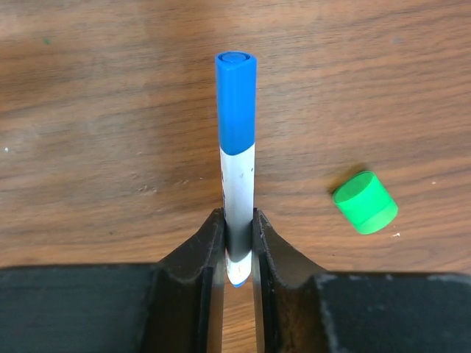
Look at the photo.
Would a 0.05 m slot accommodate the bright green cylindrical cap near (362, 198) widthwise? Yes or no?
yes

